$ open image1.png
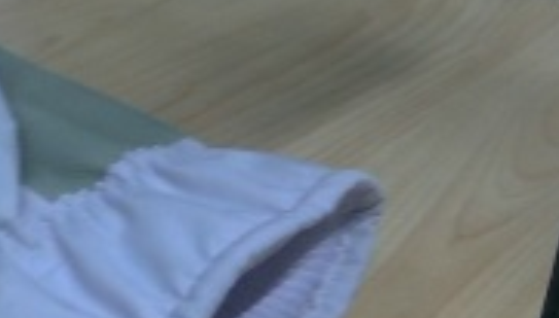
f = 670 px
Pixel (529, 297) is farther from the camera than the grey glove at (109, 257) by 1.8 inches.
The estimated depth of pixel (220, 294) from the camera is 5.6 inches.
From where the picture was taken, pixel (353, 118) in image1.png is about 11.0 inches away.
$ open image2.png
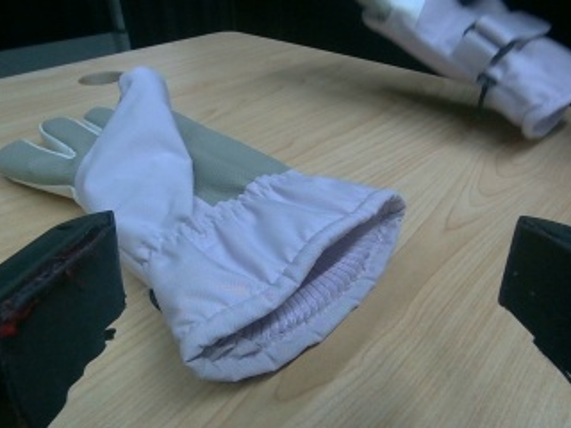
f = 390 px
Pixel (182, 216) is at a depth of 6.4 inches.
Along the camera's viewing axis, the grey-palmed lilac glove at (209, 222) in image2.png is 6.3 inches out.
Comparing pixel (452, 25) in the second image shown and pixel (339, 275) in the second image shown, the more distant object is pixel (452, 25) in the second image shown.
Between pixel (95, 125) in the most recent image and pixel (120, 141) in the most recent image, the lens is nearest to pixel (120, 141) in the most recent image.
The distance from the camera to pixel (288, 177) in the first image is 6.9 inches.
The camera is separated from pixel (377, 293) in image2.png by 6.7 inches.
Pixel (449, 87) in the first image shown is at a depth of 12.1 inches.
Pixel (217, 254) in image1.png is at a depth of 5.9 inches.
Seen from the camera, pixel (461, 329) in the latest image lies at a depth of 6.1 inches.
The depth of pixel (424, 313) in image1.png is 7.4 inches.
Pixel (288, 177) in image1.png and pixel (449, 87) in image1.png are 5.9 inches apart.
